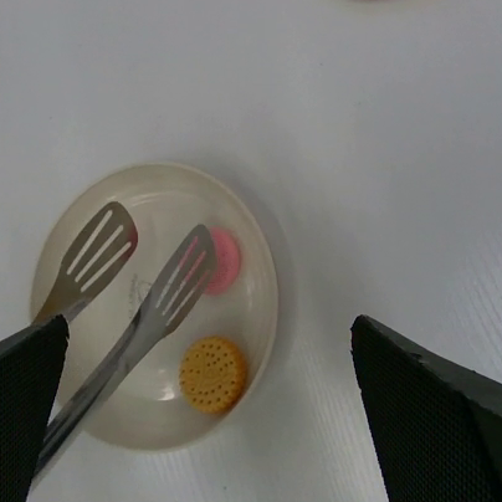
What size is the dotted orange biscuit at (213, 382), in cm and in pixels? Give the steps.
Physical span: about 4.7 cm
Endpoints: (213, 337), (213, 413)
Apparent span = 413 - 337 = 76 px
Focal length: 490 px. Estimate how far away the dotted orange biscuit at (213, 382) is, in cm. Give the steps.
Depth = focal length * physical span / apparent span = 490 * 4.7 / 76 = 30.3 cm
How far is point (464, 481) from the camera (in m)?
0.083
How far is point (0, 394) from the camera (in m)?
0.103
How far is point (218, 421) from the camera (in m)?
0.298
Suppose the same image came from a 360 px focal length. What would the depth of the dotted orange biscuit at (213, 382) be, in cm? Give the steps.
Depth = focal length * physical span / apparent span = 360 * 4.7 / 76 = 22.3 cm
